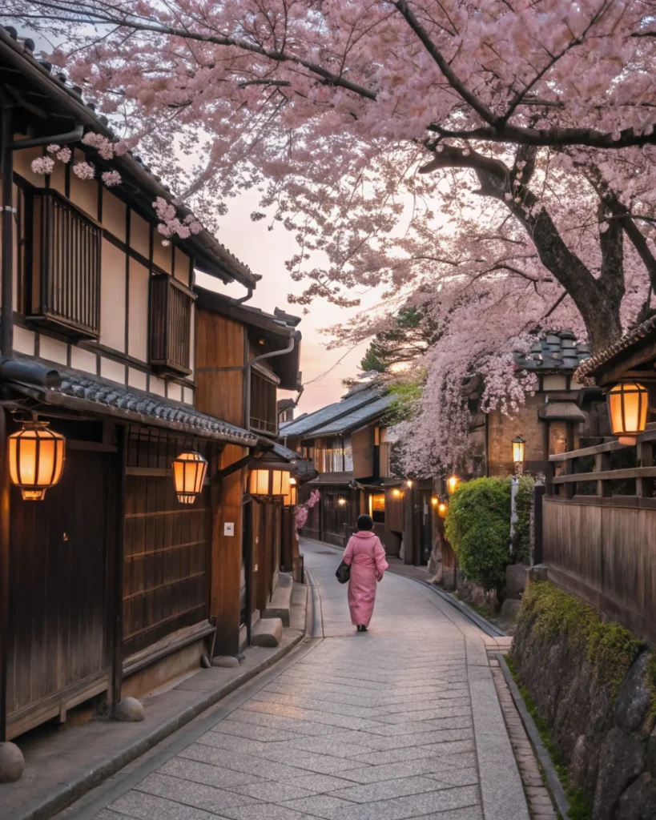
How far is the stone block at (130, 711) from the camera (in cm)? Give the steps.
Edges: (112, 713), (145, 713)
Physical size ≈ 34.8 cm
Size in the image = 145 − 112 = 33 px
Focal length ≈ 910 px
Distance from the camera = focal length × physical size ÷ size in the image = 910 × 34.8 ÷ 33 = 959.6 cm
